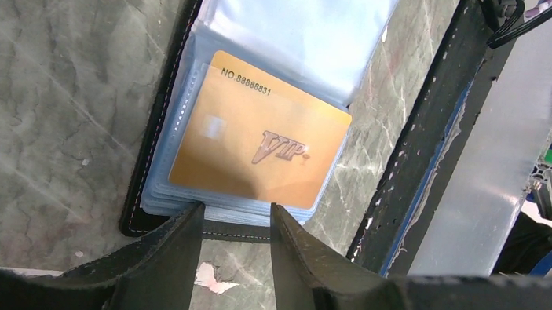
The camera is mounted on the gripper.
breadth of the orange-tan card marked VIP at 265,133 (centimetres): 5.3
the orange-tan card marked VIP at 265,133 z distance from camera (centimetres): 14.6
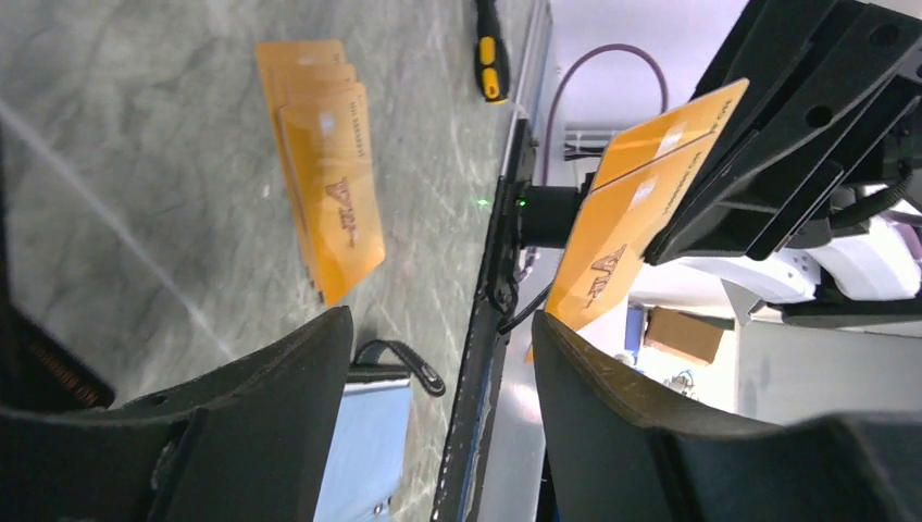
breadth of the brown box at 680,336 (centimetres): 21.2
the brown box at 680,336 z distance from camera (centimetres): 241.0
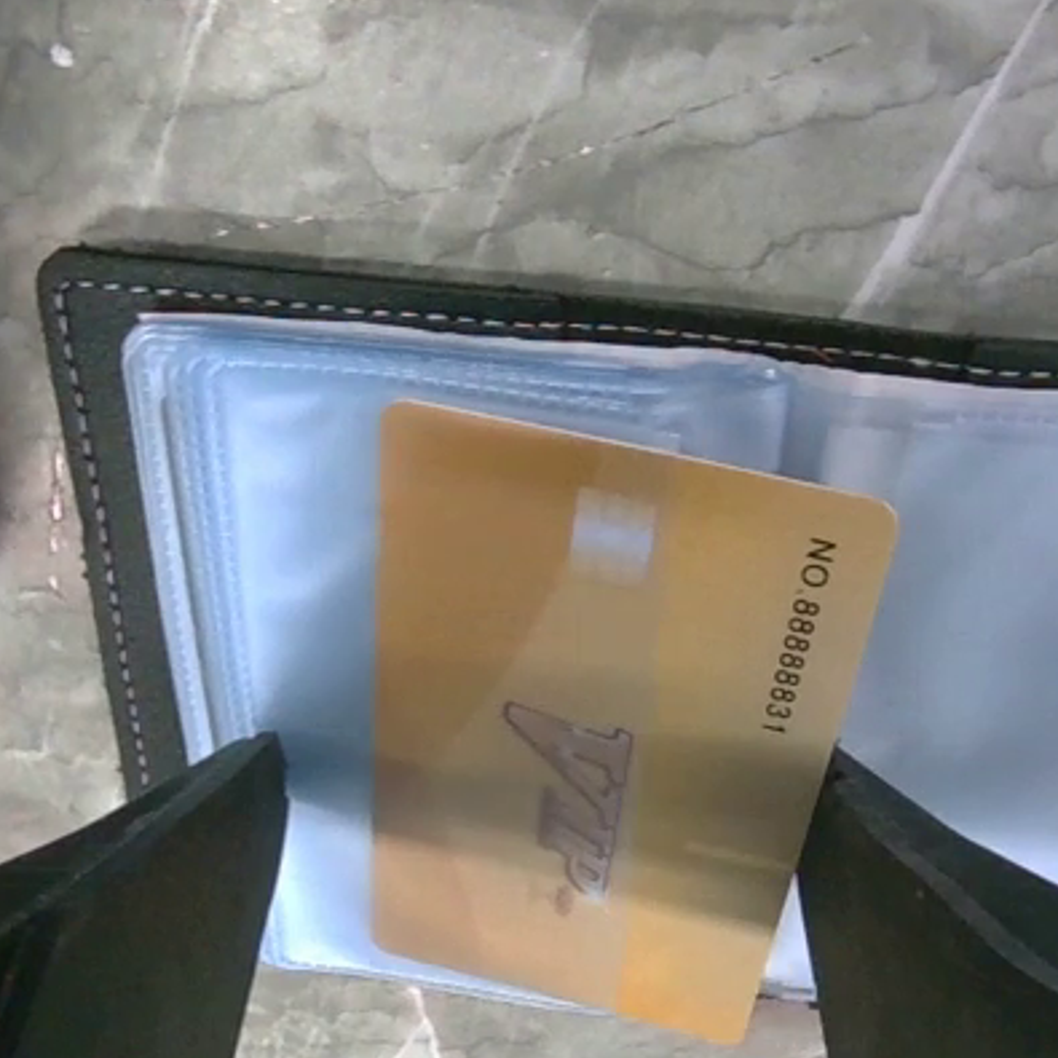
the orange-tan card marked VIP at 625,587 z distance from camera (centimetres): 12.2
